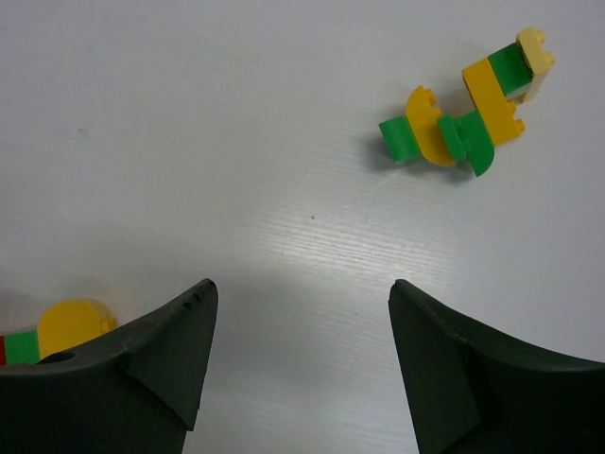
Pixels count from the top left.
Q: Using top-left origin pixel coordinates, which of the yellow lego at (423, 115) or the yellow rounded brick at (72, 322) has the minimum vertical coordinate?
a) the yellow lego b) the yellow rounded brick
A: a
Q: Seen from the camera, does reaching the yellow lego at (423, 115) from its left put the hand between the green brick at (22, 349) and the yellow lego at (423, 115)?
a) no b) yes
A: b
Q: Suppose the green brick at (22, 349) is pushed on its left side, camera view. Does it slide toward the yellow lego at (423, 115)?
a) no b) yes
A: b
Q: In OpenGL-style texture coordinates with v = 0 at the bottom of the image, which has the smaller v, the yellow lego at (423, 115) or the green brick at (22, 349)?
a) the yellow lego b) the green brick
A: b
